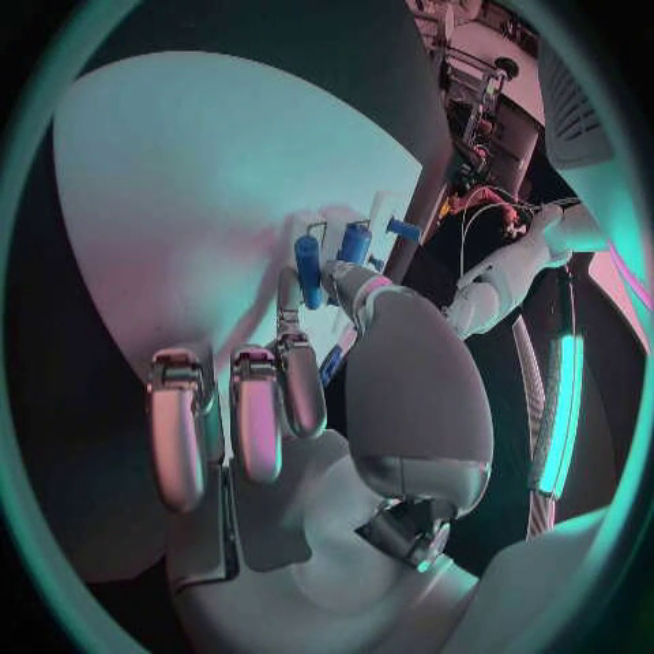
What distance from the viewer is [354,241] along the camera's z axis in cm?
13.2

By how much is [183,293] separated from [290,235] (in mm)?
72

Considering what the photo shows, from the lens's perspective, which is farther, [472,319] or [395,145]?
[472,319]

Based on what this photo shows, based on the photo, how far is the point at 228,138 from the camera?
55mm

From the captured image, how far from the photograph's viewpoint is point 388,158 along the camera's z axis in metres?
0.16

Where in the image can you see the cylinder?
[309, 267]

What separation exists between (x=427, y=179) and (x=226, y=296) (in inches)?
16.38

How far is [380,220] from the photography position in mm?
204

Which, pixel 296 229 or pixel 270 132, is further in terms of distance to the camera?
pixel 296 229

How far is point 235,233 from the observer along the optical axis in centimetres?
8.3

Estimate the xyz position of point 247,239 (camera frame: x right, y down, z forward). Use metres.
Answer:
(-0.041, -0.037, 0.090)

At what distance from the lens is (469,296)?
306 millimetres

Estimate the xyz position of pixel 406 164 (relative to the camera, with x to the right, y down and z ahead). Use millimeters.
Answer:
(111, -173, 195)

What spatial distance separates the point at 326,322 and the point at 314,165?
0.539 feet

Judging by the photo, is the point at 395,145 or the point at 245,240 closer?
the point at 245,240

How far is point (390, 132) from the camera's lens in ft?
0.44

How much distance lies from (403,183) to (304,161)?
0.650 ft

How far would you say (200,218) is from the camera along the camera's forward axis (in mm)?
65
